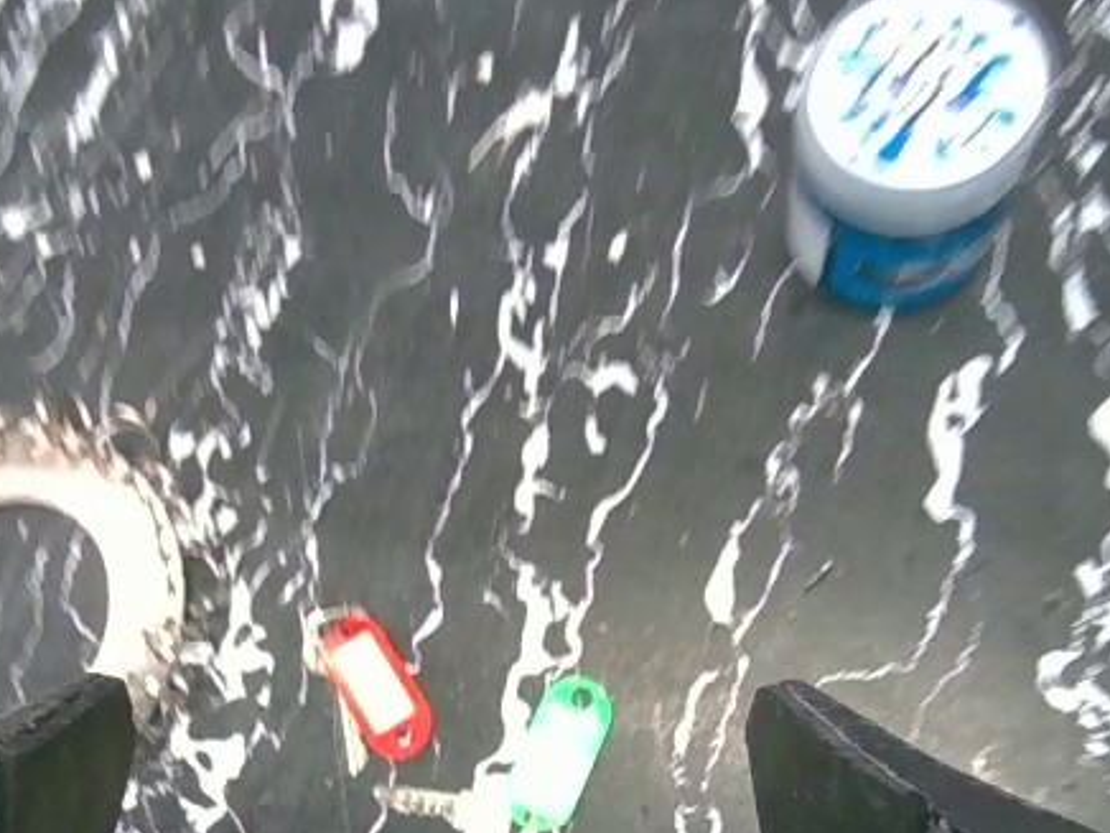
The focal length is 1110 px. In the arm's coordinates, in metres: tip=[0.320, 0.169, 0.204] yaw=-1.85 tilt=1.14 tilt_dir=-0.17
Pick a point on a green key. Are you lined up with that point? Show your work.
Green key: at (569, 727)
Spot straight below the gripper: (610, 788)
Error right in the picture ≈ -0.013 m
Error up in the picture ≈ 0.018 m
Picture right, in the arm's axes = (cos(yaw), sin(yaw)) = (cos(-1.85), sin(-1.85)) = (-0.276, -0.961)
Picture up, in the arm's axes = (-sin(yaw), cos(yaw)) = (0.961, -0.276)
Move = error right × picture right + error up × picture up = -0.013 × (-0.276, -0.961) + 0.018 × (0.961, -0.276) = (0.021, 0.008) m
Goal = tip + move = (0.320, 0.169) + (0.021, 0.008) = (0.341, 0.177) m
Length of the move = √(0.021² + 0.008²) = 0.022 m
Lined up (within 0.02 m)? 0.022 ≥ 0.02, so no
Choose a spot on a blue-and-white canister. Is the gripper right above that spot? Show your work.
Blue-and-white canister: at (930, 75)
Spot straight below the gripper: (610, 788)
Error right in the picture ≈ 0.100 m
Error up in the picture ≈ 0.178 m
Picture right, in the arm's axes = (cos(yaw), sin(yaw)) = (cos(-1.85), sin(-1.85)) = (-0.276, -0.961)
Picture up, in the arm's axes = (-sin(yaw), cos(yaw)) = (0.961, -0.276)
Move = error right × picture right + error up × picture up = 0.100 × (-0.276, -0.961) + 0.178 × (0.961, -0.276) = (0.143, -0.145) m
Goal = tip + move = (0.320, 0.169) + (0.143, -0.145) = (0.463, 0.024) m
Length of the move = √(0.143² + (-0.145)²) = 0.204 m
Lined up (within 0.02 m)? 0.204 ≥ 0.02, so no
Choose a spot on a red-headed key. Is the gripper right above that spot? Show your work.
Red-headed key: at (367, 668)
Spot straight below the gripper: (610, 788)
Error right in the picture ≈ -0.076 m
Error up in the picture ≈ 0.039 m
Picture right, in the arm's axes = (cos(yaw), sin(yaw)) = (cos(-1.85), sin(-1.85)) = (-0.276, -0.961)
Picture up, in the arm's axes = (-sin(yaw), cos(yaw)) = (0.961, -0.276)
Move = error right × picture right + error up × picture up = -0.076 × (-0.276, -0.961) + 0.039 × (0.961, -0.276) = (0.058, 0.062) m
Goal = tip + move = (0.320, 0.169) + (0.058, 0.062) = (0.378, 0.231) m
Length of the move = √(0.058² + 0.062²) = 0.085 m
Lined up (within 0.02 m)? 0.085 ≥ 0.02, so no
